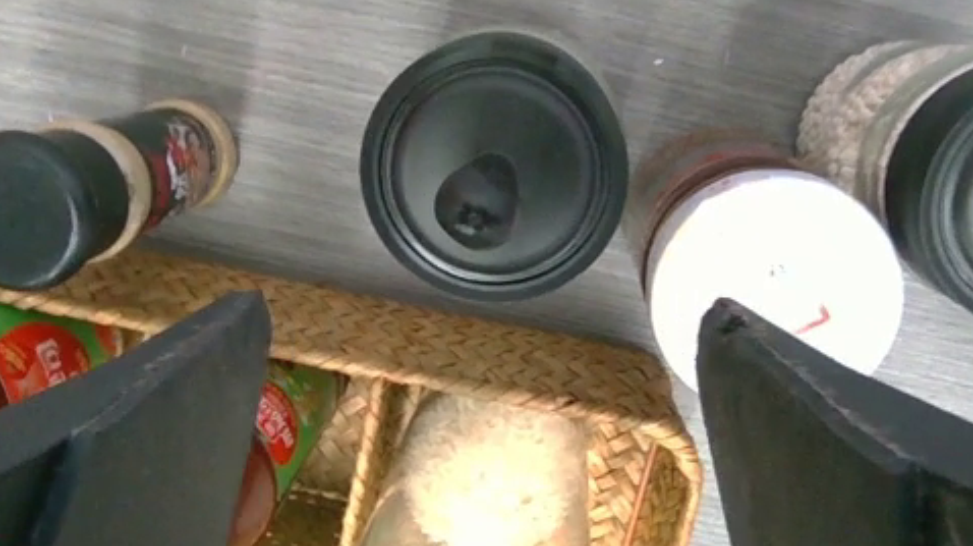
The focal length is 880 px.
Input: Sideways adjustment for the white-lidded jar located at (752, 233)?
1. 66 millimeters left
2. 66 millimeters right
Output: 2
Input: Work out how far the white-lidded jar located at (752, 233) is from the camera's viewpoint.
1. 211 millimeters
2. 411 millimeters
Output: 1
